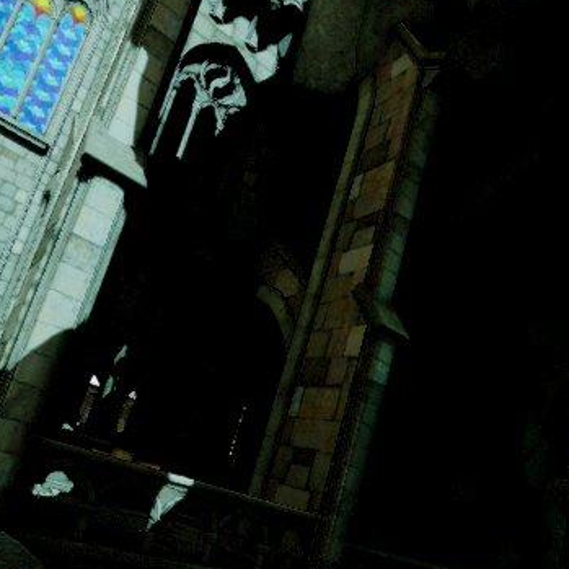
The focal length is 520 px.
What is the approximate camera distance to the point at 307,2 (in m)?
16.9

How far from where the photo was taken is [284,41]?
1732 cm

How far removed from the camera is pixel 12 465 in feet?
19.8

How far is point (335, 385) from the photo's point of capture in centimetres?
1032

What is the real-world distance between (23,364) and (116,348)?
26388 millimetres

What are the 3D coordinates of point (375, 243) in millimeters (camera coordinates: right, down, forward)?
(1860, -711, 11331)

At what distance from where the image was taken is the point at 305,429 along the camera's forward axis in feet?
34.1

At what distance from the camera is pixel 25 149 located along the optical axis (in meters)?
12.8

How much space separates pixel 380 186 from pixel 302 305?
3.14m

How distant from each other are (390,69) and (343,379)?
8312 mm

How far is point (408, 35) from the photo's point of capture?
46.4ft

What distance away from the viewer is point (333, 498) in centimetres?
903

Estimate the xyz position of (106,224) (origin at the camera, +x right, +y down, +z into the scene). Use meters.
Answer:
(-2.49, -0.76, 7.34)

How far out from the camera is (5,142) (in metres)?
12.6

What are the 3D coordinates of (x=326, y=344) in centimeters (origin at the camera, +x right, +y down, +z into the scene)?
(87, 139, 1115)
